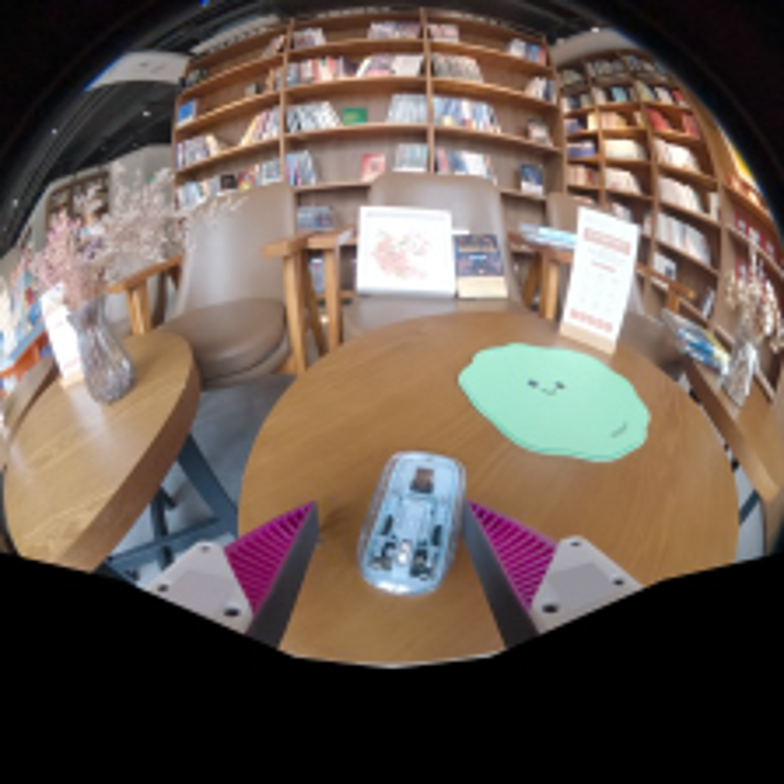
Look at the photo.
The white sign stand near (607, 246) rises 204 mm from the table.
